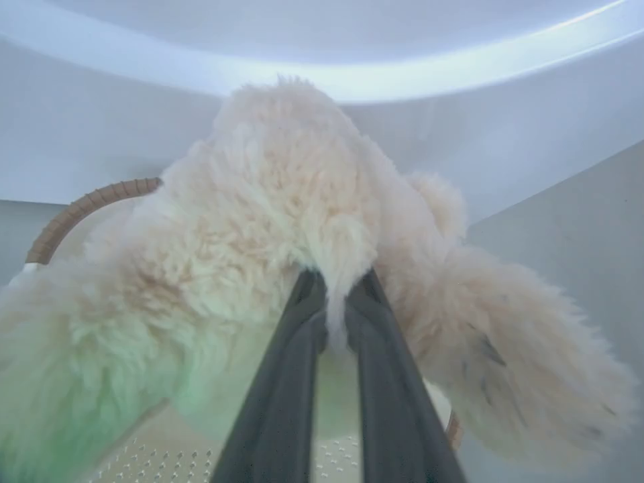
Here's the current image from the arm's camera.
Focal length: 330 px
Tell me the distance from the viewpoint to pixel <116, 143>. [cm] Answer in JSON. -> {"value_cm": 24.0}
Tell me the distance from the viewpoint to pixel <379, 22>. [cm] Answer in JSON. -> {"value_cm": 15.7}
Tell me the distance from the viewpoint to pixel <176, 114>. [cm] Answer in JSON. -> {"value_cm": 20.6}
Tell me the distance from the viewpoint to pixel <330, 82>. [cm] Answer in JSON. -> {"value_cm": 18.1}
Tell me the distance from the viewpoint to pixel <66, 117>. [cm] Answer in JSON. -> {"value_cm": 21.3}
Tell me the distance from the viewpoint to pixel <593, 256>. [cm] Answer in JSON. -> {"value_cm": 53.1}
